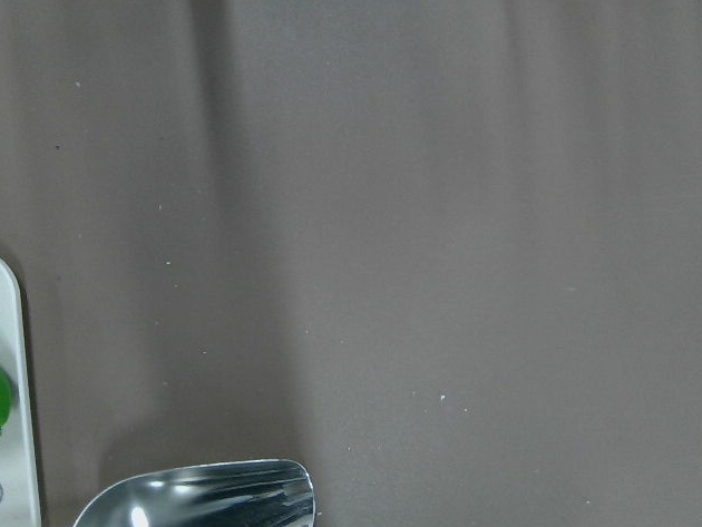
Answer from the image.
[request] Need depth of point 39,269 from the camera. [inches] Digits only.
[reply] 13.6
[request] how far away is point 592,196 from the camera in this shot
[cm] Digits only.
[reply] 33.6
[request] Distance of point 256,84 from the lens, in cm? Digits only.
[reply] 33.6
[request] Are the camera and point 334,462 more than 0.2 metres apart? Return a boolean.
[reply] True
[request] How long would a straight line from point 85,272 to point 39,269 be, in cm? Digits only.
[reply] 3.1
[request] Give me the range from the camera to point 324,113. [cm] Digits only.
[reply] 33.6
